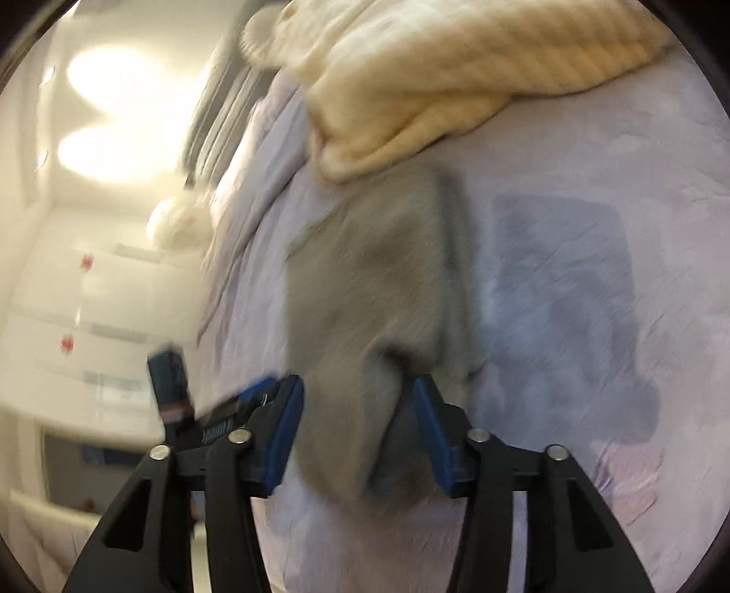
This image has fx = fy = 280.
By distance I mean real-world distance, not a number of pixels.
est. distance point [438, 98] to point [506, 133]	0.074 m
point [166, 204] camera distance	1.757 m
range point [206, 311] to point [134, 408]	1.479 m
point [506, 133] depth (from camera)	0.167 m
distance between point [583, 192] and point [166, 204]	2.483 m
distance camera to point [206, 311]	1.122 m
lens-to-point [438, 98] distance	0.194 m
